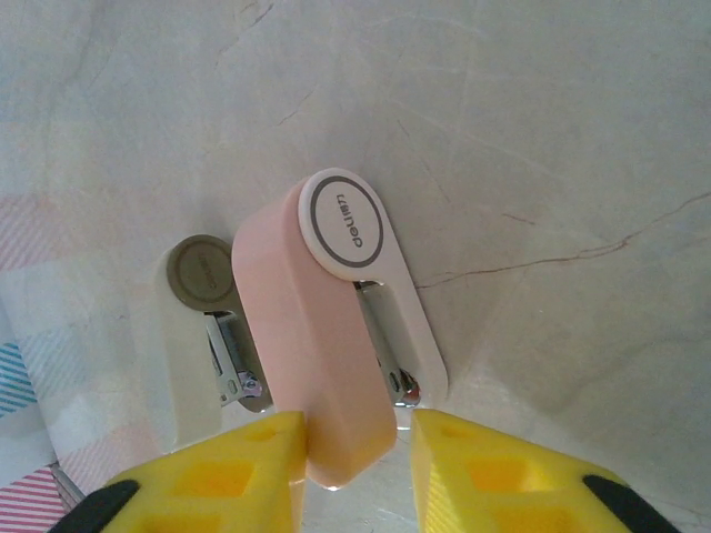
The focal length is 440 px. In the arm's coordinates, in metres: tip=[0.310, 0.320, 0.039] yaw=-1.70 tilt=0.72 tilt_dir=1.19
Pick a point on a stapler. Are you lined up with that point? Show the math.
Stapler: pixel (317, 366)
Going straight down, the gripper lands at: (357, 432)
Error right in the picture: about -0.006 m
Error up in the picture: about 0.015 m
Picture right, in the arm's axes = (cos(yaw), sin(yaw)) = (cos(-1.70), sin(-1.70)) = (-0.129, -0.992)
Picture up, in the arm's axes = (-sin(yaw), cos(yaw)) = (0.992, -0.129)
Move = error right * picture right + error up * picture up = -0.006 * (-0.129, -0.992) + 0.015 * (0.992, -0.129) = (0.016, 0.004) m
Target = tip + move = (0.310, 0.320) + (0.016, 0.004) = (0.326, 0.324) m
Length of the move = sqrt(0.016^2 + 0.004^2) = 0.016 m
Lined up (within 0.02 m)? 0.016 < 0.02, so yes
